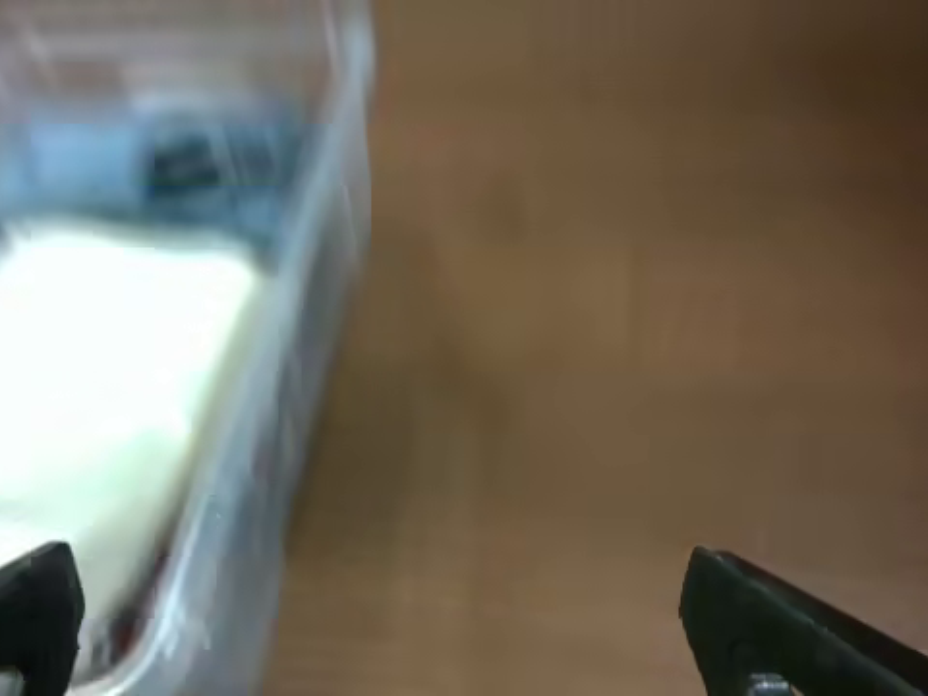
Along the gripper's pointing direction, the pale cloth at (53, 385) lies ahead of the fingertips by 181mm.
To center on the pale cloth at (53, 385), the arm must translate left.
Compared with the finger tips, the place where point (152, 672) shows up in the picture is lower.
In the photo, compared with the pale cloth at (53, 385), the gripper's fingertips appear lower.
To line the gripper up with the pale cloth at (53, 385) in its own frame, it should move 159mm to the left and 65mm down.
